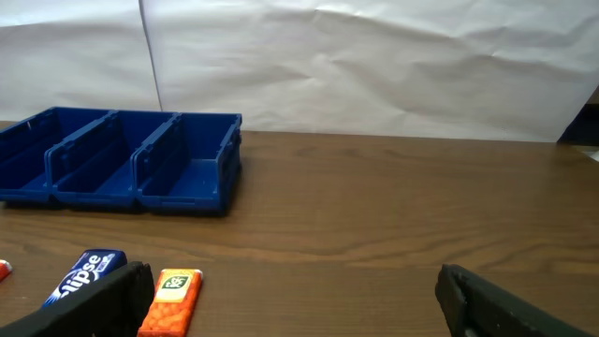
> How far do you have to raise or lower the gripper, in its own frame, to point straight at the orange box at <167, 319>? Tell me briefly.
Move the gripper 146 millimeters down.
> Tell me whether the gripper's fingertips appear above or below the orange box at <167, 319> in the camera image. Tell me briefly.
The gripper's fingertips appear above the orange box at <167, 319> in the camera image.
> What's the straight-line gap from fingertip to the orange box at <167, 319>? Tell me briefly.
roughly 198 millimeters
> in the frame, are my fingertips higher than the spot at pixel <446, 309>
Yes.
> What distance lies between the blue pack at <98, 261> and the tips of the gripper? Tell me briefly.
Close to 263 millimeters.
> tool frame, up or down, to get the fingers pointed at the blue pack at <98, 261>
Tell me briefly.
The gripper should go down.
